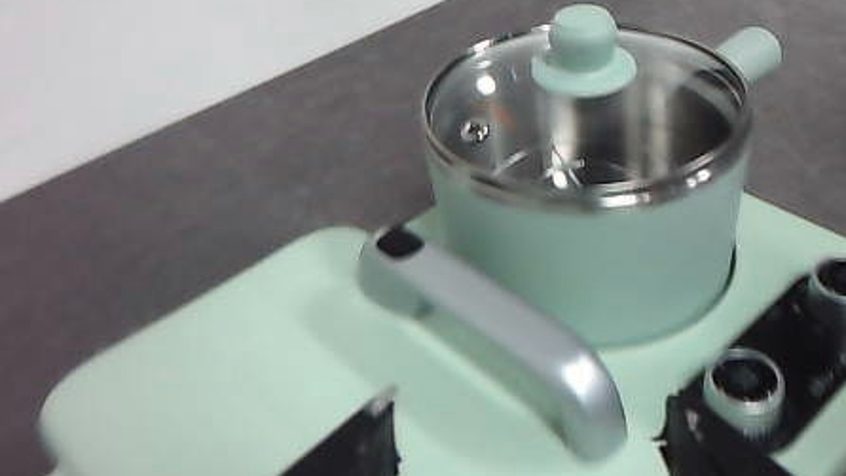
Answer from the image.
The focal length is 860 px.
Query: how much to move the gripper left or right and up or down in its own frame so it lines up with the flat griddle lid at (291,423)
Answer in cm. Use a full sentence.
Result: The in-plane displacement from the gripper axis to the flat griddle lid at (291,423) amounts to 9.5 cm to the left and 12.6 cm down.
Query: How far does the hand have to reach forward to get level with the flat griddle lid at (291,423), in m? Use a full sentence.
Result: Moving straight along its axis, the tool tip reaches the level of the flat griddle lid at (291,423) after 0.185 m.
